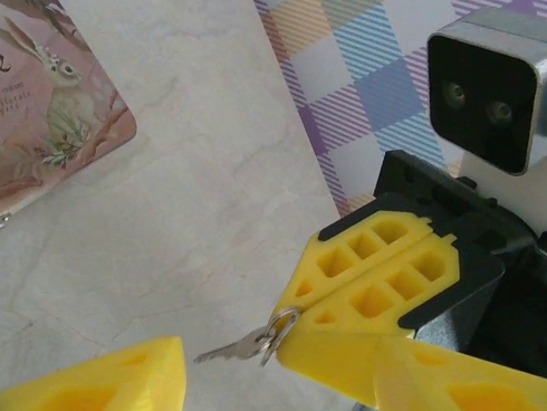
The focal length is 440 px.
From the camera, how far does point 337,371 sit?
131 mm

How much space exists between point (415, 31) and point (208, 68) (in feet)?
1.049

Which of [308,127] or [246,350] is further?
[308,127]

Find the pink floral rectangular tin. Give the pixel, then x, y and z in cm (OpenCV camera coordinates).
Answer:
(3, 92), at (-15.3, -6.5, 24.7)

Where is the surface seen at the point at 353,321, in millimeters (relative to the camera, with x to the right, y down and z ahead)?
(23, 34, 128)

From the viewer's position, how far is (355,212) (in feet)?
0.531

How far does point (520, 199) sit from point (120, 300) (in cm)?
30.4

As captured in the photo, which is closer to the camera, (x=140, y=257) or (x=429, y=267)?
(x=429, y=267)

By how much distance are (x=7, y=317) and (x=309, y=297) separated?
0.249 metres

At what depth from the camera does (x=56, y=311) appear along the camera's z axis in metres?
0.319

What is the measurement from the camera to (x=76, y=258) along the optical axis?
1.121 ft

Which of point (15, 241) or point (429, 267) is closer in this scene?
point (429, 267)

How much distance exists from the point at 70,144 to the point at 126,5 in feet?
0.865

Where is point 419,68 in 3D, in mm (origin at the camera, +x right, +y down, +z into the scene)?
(219, -205, 649)

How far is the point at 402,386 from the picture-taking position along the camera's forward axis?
77 millimetres

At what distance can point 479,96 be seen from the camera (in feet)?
0.446

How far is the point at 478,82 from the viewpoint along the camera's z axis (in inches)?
5.23

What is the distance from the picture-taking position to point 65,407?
0.073 m
